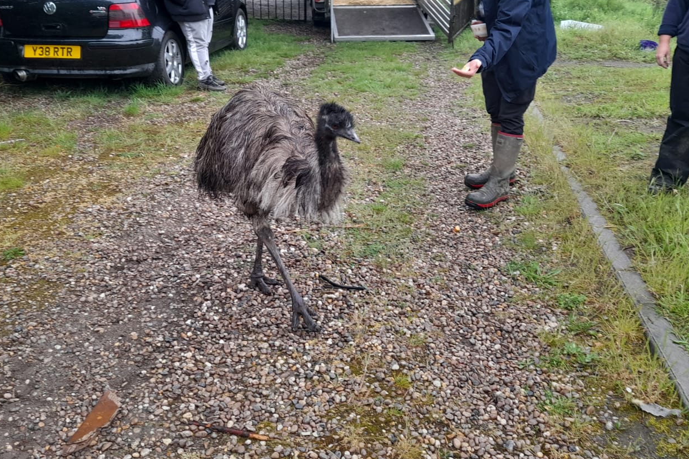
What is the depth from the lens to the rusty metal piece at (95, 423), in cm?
301.8
